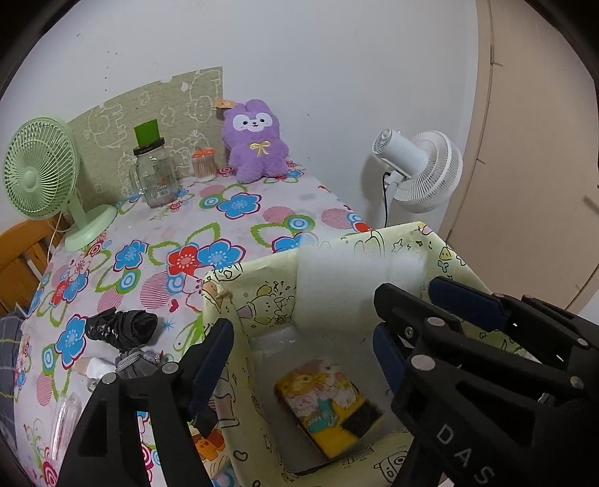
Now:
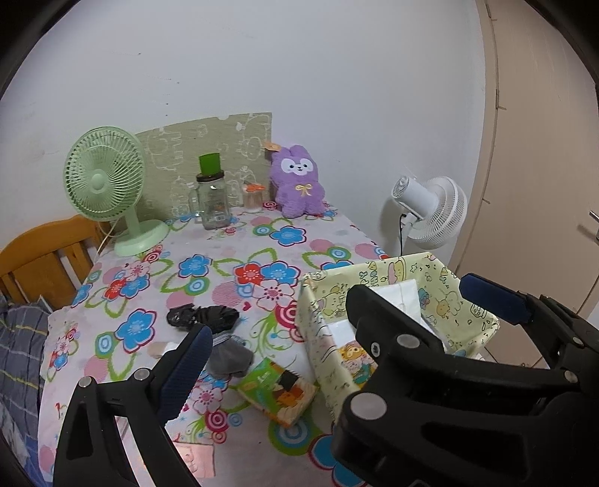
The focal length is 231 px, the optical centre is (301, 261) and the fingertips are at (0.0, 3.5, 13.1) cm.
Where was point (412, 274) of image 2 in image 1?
[395, 255]
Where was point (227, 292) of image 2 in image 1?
[157, 287]
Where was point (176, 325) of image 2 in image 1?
[93, 338]
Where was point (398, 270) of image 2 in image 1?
[371, 252]
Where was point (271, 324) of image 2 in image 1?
[199, 331]
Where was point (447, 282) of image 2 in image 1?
[449, 271]
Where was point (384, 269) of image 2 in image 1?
[346, 251]
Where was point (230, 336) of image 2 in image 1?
[141, 354]
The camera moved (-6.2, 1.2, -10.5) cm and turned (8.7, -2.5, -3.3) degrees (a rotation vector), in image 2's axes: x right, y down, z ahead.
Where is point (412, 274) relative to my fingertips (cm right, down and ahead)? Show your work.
Match in image 1: (395, 255)
Lens distortion: small
With the camera's turn undone = (395, 255) rotated by (-8.7, 2.5, 3.3) degrees = (407, 296)
Disparity in y = 296 - 274 = 22 px
Pixels from centre = 296 - 261 = 35 px
Depth = (focal length * move down - pixels from centre * move ahead) / disparity = (231 * 1.2 - 35 * (-10.5)) / 22 = (277.2 - (-367.5)) / 22 = 644.7 / 22 = 29.3 cm
Right of the camera: about 15.3 cm
Down from the camera: about 1.7 cm
From the fingertips = (right, down, depth) - fingertips = (15.3, 1.7, 29.3) - (0.0, 3.5, 13.1) = (15.3, -1.8, 16.2) cm
Between the fingers? no
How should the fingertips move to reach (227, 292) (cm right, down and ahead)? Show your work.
Match in image 1: (157, 287)
Lens distortion: too large to triangulate
Depth by eye: about 36.9 cm
Right of the camera: about -12.4 cm
Down from the camera: about 5.1 cm
From the fingertips = (right, down, depth) - fingertips = (-12.4, 5.1, 36.9) - (0.0, 3.5, 13.1) = (-12.4, 1.6, 23.8) cm
Between the fingers? no
